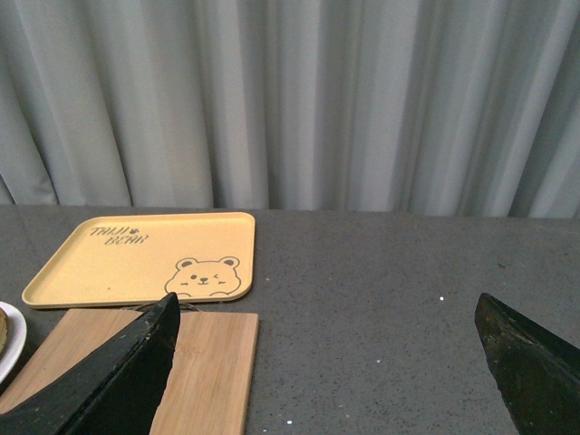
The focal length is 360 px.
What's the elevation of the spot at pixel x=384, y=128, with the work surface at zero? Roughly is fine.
It's 0.16m up.
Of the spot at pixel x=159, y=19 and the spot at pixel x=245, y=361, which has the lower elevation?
It's the spot at pixel x=245, y=361.
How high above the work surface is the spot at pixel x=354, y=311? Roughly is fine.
Its height is 0.00m.
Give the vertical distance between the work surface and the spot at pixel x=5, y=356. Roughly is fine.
Its height is 0.02m.
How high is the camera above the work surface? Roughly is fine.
The camera is at 0.34m.
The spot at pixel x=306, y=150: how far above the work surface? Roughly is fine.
It's 0.12m up.
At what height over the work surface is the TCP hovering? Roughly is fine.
The drop is 0.27m.
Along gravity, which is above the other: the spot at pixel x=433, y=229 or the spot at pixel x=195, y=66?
The spot at pixel x=195, y=66 is higher.
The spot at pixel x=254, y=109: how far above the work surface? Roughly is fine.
Its height is 0.19m.
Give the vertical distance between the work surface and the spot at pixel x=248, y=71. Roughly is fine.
Its height is 0.25m.
